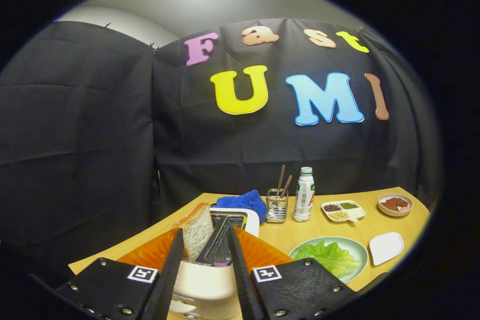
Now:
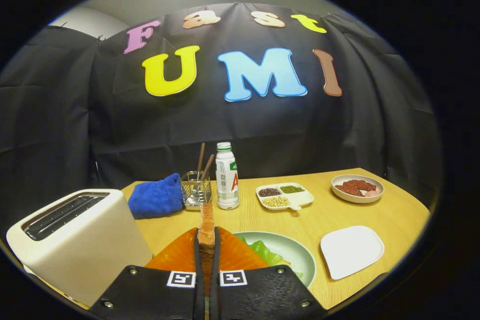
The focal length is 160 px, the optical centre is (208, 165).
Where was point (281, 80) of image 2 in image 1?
[343, 106]
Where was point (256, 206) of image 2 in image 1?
[323, 219]
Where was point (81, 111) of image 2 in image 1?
[145, 120]
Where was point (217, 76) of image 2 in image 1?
[285, 98]
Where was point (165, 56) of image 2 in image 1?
[234, 73]
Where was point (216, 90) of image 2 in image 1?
[285, 112]
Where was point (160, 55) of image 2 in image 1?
[228, 71]
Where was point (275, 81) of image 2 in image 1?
[338, 108]
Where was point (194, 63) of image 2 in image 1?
[265, 84]
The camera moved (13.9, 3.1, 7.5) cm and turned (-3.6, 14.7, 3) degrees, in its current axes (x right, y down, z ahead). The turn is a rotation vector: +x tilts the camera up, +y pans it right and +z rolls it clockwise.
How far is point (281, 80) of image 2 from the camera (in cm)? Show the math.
In image 1: (343, 106)
Lens distortion: too large to triangulate
Depth by eye ≈ 51.0 cm
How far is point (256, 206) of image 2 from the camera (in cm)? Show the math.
In image 1: (323, 219)
Lens distortion: too large to triangulate
Depth by eye ≈ 41.6 cm
